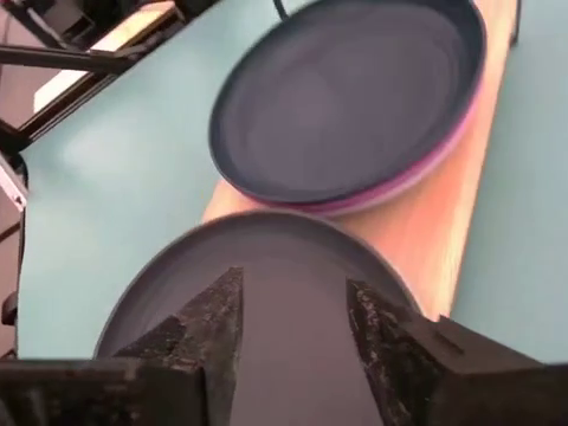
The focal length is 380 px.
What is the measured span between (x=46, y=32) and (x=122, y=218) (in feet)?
8.256

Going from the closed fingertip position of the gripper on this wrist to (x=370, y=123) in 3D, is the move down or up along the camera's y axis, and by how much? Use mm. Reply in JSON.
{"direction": "up", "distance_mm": 80}

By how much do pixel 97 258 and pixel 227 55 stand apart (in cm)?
28.8

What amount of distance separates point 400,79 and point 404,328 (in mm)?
236

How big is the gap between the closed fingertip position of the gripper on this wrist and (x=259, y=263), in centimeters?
13.6

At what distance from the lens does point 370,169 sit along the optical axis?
24.2 cm

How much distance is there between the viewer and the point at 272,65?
325mm

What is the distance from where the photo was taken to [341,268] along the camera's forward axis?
0.223 metres

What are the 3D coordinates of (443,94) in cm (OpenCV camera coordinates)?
(9.9, -7.4, 24.8)

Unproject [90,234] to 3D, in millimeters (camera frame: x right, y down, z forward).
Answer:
(-227, 26, 431)

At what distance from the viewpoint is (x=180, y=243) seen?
9.74 inches

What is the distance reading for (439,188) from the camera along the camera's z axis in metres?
0.256

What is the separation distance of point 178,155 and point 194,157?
25 millimetres

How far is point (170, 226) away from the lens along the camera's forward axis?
1.266 ft

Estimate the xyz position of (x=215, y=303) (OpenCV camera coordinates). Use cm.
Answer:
(-1.4, 1.9, 7.9)

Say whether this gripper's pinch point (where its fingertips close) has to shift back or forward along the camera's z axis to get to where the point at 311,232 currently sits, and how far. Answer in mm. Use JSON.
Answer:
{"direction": "forward", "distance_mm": 118}

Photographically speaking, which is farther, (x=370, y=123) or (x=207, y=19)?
(x=207, y=19)

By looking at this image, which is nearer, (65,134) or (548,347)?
(548,347)

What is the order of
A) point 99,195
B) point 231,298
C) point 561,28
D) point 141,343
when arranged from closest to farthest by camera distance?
1. point 141,343
2. point 231,298
3. point 561,28
4. point 99,195

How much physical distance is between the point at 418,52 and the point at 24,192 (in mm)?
548

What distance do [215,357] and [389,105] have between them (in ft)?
0.773

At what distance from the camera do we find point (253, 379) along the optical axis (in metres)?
0.221

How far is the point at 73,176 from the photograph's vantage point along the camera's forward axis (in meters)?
0.494

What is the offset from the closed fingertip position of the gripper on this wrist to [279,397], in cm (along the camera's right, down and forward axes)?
(-0.4, 8.2, 9.9)

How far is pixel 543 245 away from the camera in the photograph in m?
0.257

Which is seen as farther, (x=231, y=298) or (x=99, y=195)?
(x=99, y=195)

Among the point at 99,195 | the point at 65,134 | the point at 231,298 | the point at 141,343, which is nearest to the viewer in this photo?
the point at 141,343
